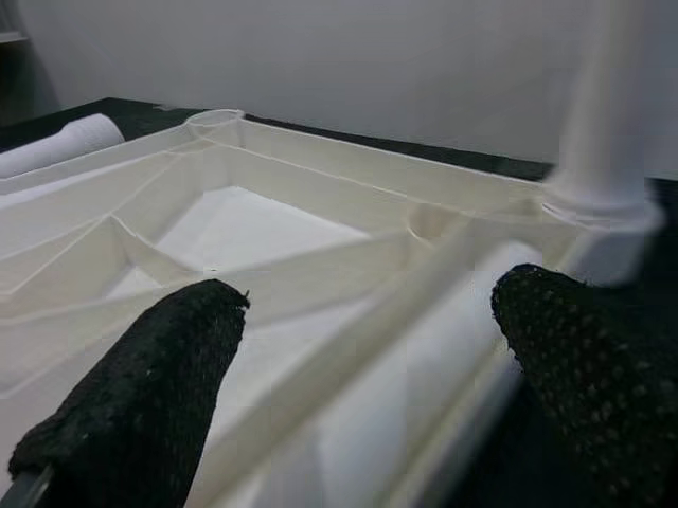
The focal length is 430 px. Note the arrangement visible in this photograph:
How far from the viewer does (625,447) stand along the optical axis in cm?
6.2

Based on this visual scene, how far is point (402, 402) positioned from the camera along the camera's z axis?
0.431 ft

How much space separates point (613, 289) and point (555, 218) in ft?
0.145

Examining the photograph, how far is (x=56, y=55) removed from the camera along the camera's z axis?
749 millimetres

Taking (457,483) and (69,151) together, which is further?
(69,151)

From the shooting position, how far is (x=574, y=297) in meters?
0.075

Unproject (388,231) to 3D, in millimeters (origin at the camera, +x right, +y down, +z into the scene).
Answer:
(28, -12, 255)

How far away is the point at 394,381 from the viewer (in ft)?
0.452

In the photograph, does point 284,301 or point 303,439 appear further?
point 284,301

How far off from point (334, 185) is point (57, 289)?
16.8 cm

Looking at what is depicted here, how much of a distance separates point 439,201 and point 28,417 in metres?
0.224

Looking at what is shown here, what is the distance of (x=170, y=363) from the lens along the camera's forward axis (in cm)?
6.4

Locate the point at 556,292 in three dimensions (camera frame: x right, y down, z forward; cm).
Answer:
(4.0, 0.8, 8.0)

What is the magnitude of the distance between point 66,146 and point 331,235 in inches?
10.37

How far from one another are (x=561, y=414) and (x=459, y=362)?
0.067m

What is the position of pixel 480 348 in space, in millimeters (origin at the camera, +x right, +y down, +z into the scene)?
(48, 33, 146)

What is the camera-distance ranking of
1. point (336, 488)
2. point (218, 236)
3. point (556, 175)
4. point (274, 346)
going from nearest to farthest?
point (336, 488), point (274, 346), point (556, 175), point (218, 236)

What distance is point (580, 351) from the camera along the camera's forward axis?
2.82 inches

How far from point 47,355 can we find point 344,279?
0.129 meters

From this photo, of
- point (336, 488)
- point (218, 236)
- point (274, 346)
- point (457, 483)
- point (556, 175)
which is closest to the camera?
point (336, 488)

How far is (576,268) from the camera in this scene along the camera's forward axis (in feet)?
0.603

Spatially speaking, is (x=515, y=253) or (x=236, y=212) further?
(x=236, y=212)

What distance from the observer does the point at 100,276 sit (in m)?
0.234
